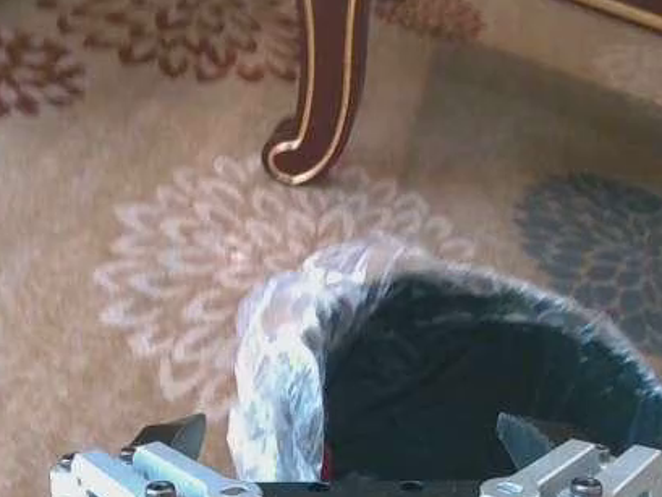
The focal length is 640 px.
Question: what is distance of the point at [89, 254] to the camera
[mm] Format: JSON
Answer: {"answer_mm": 657}

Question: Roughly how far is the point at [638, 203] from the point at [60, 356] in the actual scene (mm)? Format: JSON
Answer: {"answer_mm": 864}

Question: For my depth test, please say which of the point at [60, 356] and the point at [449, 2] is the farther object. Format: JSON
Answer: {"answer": "point at [449, 2]"}

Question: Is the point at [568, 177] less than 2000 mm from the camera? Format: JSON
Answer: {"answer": true}

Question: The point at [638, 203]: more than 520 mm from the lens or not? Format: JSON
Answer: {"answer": true}

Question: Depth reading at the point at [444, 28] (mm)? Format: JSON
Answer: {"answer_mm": 1325}

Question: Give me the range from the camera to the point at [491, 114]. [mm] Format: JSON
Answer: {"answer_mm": 1104}

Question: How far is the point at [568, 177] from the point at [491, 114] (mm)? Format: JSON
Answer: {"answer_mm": 179}

